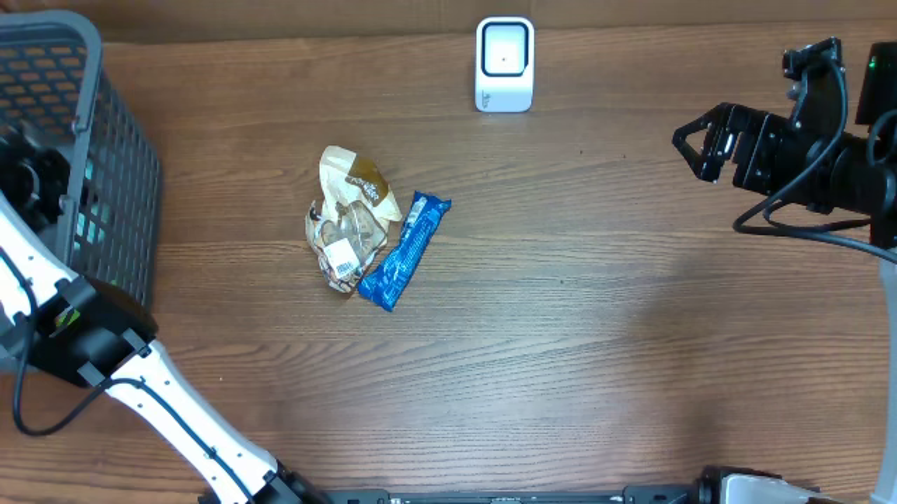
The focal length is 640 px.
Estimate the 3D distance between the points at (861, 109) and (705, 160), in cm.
11.8
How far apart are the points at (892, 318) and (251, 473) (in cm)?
59.8
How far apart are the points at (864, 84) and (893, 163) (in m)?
0.09
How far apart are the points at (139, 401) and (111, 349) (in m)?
0.06
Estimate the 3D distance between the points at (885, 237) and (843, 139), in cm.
11.6
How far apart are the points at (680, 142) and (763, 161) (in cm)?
8.6
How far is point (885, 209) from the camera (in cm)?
40.7
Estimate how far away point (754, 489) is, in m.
0.61
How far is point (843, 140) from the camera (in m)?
0.50
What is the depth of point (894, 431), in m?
0.41
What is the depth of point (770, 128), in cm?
53.4
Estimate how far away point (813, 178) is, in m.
0.51
